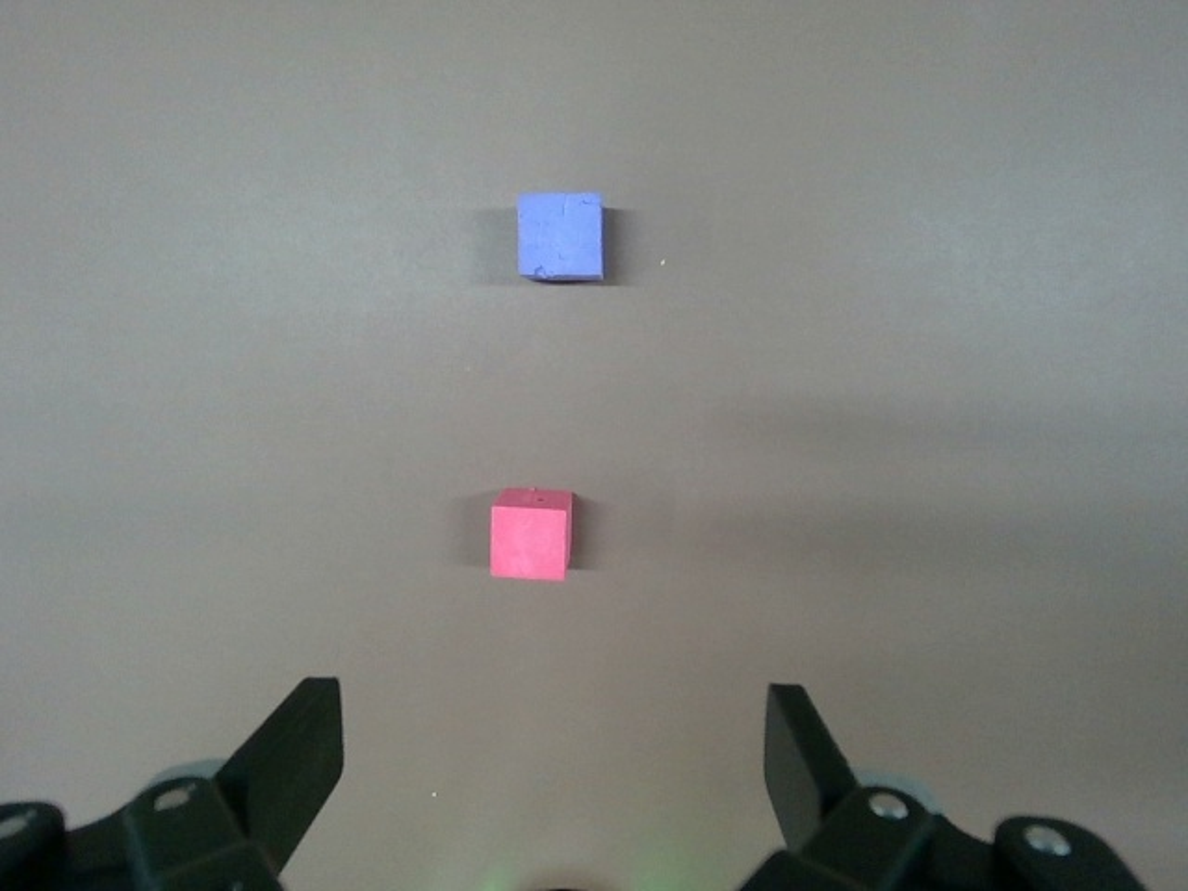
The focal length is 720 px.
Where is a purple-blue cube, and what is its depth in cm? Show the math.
Location: (559, 221)
Edges: (560, 193), (560, 281)
Apparent size = 281 - 193 = 88 px
Physical size ≈ 6.3 cm
Depth = focal length * physical size / apparent size = 720 * 6.3 / 88 = 51.5 cm
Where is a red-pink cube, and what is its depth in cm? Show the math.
Location: (529, 518)
Edges: (490, 530), (570, 536)
Apparent size = sqrt((570 - 490)^2 + (536 - 530)^2) = 80 px
Physical size ≈ 6.3 cm
Depth = focal length * physical size / apparent size = 720 * 6.3 / 80 = 56.7 cm
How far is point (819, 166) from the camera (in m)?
0.570
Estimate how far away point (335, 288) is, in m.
0.599
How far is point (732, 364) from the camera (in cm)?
59.9
